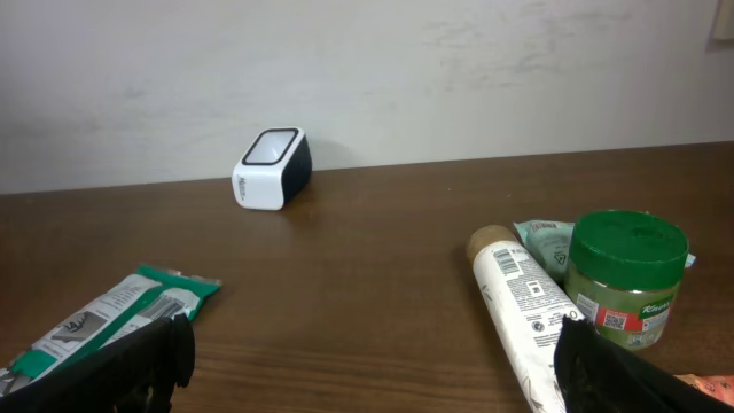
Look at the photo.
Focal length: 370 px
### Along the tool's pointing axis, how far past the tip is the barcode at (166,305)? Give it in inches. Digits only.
8.9

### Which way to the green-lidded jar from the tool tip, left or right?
right

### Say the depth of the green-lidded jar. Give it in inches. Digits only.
9.3

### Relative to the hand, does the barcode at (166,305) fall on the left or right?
left

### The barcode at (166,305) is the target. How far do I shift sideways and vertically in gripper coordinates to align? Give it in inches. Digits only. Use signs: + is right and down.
-7.9, 7.0

